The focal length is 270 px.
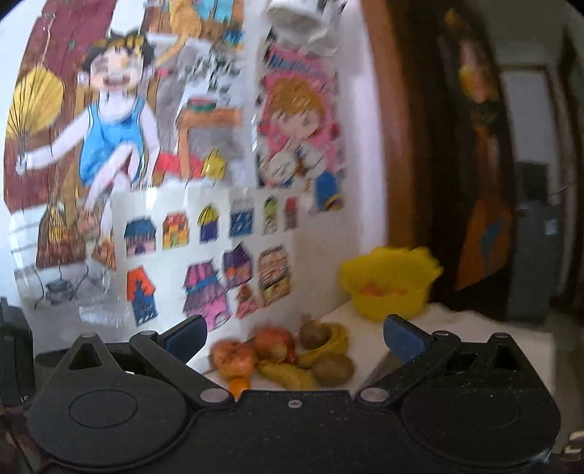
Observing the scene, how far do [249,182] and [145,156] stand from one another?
17.9 cm

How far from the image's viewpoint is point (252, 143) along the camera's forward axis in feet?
1.417

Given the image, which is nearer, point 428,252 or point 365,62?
point 365,62

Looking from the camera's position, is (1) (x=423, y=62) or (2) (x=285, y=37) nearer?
(2) (x=285, y=37)

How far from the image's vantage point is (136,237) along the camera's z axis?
0.312 m

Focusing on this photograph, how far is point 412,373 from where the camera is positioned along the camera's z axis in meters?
0.063

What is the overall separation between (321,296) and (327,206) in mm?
200

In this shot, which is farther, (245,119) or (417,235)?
(417,235)

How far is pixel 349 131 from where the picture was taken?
2.051 ft

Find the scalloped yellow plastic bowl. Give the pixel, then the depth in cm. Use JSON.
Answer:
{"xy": [389, 285], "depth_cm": 63.0}

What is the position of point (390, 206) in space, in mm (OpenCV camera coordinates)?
(233, -111, 637)

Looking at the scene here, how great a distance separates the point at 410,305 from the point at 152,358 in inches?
20.56

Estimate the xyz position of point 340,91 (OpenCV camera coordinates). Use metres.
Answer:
(0.113, -0.396, 0.587)

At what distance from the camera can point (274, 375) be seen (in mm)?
378

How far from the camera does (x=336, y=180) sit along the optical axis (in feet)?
1.991

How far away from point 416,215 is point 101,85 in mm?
685

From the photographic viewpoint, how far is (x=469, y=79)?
78.3 cm

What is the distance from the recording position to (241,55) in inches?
15.01
